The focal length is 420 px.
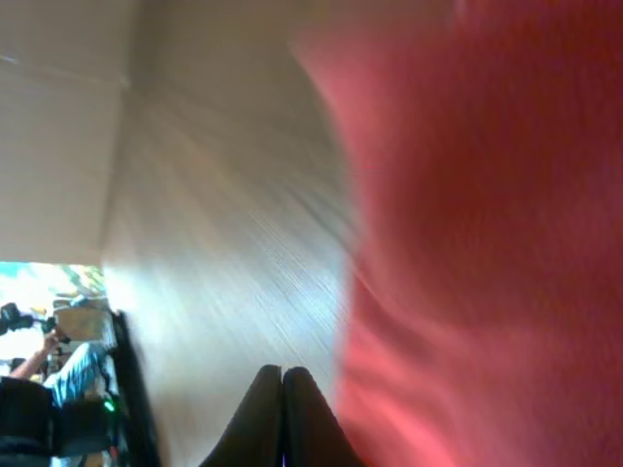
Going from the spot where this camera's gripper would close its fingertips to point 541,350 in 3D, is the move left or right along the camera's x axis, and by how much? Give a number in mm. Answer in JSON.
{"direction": "right", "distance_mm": 74}

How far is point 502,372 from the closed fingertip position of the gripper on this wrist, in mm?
79

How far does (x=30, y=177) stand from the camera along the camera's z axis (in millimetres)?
800

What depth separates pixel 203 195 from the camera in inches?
15.05

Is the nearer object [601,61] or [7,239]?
[601,61]

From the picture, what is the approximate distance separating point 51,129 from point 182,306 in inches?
24.17

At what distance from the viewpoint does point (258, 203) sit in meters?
0.29

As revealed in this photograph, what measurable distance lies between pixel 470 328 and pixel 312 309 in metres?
0.09

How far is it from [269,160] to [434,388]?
18.0cm

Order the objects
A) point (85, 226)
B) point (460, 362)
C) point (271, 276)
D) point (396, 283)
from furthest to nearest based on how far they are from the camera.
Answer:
point (85, 226), point (271, 276), point (396, 283), point (460, 362)

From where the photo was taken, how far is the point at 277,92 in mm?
283

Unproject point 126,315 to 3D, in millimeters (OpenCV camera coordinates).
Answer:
(-274, 122, 604)

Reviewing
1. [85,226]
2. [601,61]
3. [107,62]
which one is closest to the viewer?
[601,61]

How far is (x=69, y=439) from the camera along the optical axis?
43.3cm

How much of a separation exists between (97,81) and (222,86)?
0.57 m

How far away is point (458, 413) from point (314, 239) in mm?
112

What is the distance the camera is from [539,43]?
5.45 inches

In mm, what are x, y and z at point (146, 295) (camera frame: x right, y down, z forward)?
(-210, 78, 521)

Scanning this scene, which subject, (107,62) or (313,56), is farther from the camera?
(107,62)

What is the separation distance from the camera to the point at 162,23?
23.18 inches

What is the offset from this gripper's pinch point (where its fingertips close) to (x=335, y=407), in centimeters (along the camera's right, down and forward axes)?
(1.8, 4.8, 10.6)

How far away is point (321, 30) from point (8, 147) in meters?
0.79

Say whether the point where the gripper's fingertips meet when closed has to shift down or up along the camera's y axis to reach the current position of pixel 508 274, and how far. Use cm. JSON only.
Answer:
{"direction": "up", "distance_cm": 2.1}

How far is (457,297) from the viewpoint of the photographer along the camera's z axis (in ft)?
0.50

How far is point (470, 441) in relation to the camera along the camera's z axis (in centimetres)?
14.3

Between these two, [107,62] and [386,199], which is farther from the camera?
[107,62]

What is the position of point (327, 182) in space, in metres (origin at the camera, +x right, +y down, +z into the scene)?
(0.008, -0.027, 0.225)
